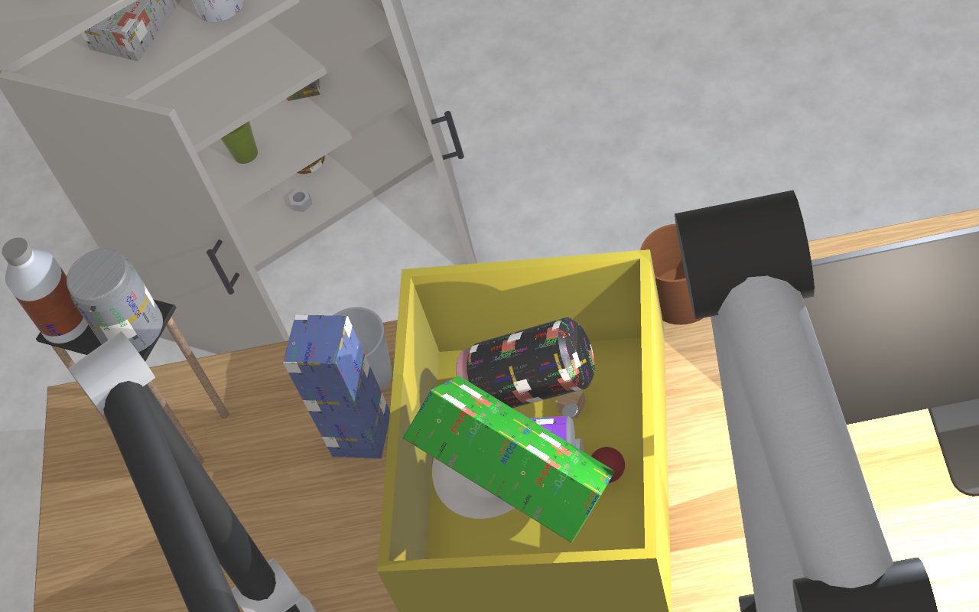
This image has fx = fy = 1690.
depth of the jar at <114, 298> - 187 cm
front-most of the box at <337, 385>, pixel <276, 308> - the box at <337, 385>
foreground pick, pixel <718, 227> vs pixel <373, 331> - pixel <718, 227>
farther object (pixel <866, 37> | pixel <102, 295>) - pixel <866, 37>
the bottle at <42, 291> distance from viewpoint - 190 cm
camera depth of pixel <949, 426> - 197 cm
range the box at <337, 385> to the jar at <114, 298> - 27 cm
